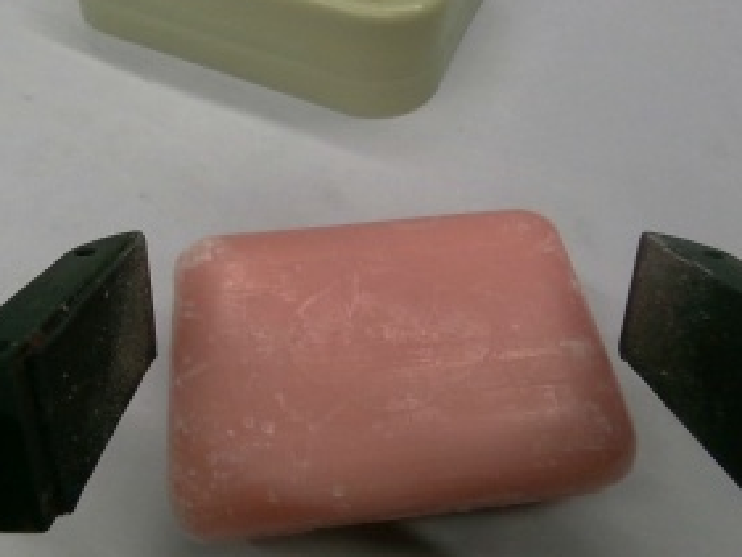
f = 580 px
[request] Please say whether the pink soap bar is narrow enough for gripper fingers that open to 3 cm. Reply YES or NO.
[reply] NO
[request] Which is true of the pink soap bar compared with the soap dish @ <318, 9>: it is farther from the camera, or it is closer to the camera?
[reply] Closer
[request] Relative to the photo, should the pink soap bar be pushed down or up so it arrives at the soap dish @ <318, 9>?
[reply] Up
